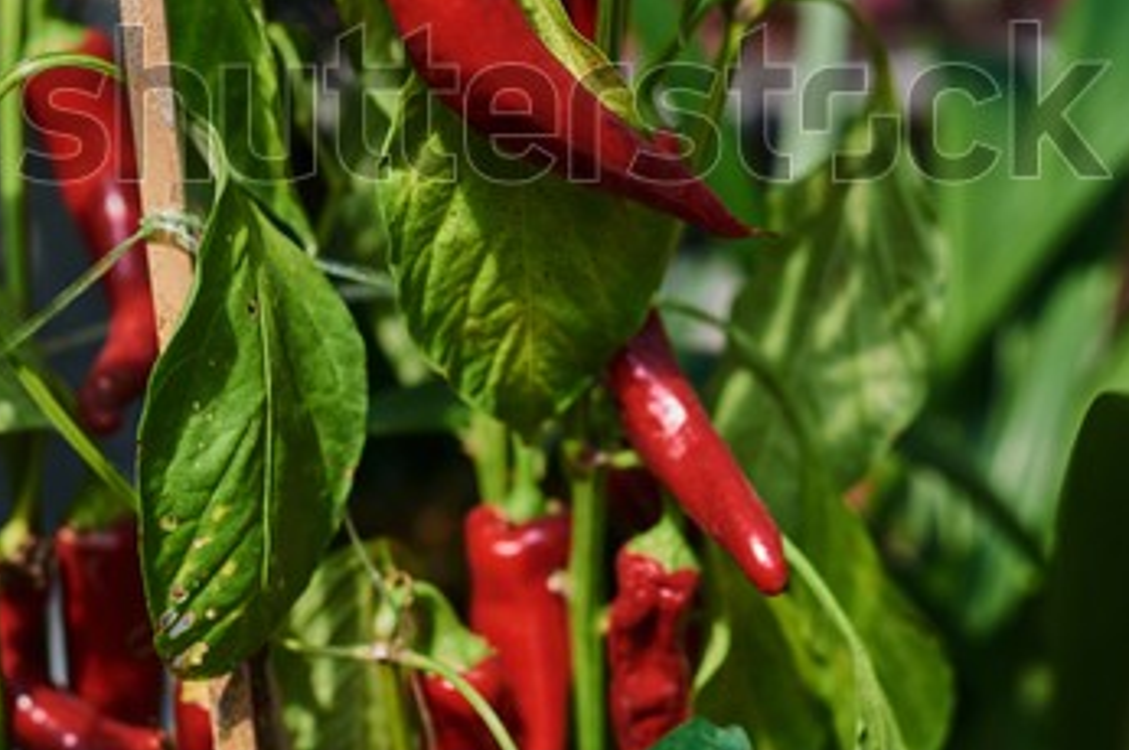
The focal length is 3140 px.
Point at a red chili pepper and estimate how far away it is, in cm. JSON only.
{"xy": [99, 220], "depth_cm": 77.9}
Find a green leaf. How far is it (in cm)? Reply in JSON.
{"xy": [246, 441], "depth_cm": 64.2}
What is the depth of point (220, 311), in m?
0.641
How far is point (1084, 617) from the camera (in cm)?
81.1
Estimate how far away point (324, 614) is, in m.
0.756
